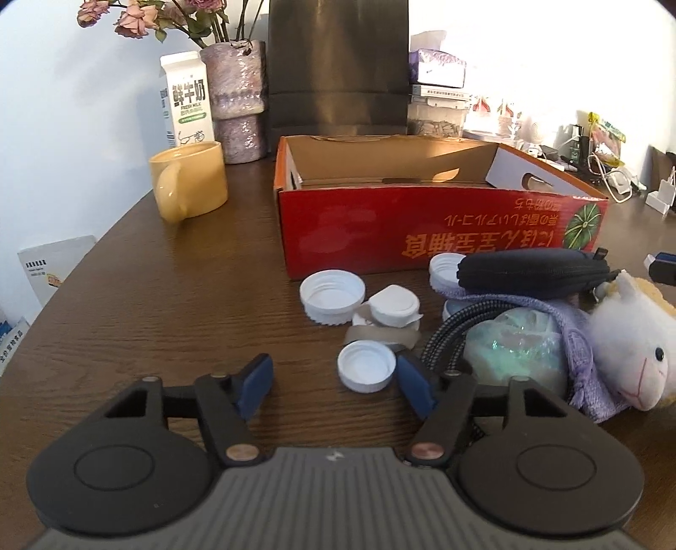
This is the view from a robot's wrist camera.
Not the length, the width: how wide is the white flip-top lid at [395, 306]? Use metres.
0.028

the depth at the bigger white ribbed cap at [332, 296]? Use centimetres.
19.5

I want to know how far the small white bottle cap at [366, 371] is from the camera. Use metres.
0.152

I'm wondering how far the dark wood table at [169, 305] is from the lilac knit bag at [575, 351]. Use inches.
10.0

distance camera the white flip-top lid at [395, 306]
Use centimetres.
17.6

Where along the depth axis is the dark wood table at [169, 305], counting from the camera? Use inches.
8.5

